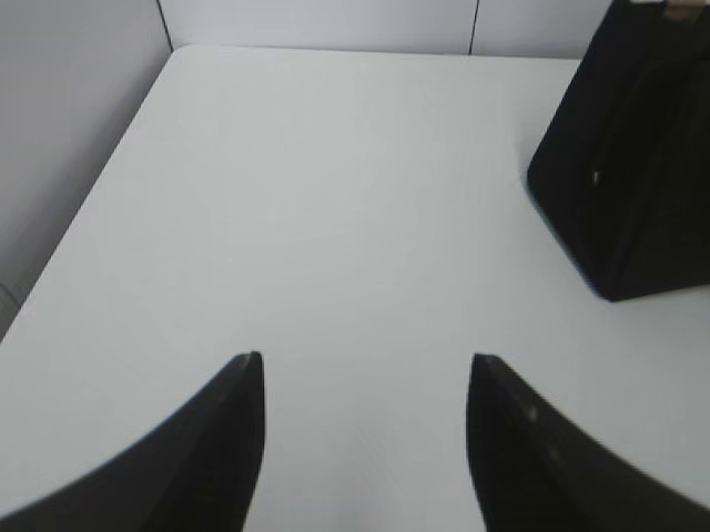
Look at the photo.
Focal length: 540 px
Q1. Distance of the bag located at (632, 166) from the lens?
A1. 37.2 centimeters

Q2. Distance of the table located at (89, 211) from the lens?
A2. 49.6 centimeters

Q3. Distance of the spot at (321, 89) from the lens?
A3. 64.5 centimeters

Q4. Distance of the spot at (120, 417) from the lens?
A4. 35.8 centimeters

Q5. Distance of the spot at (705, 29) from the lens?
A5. 32.3 centimeters

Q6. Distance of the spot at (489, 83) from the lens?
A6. 65.3 centimeters

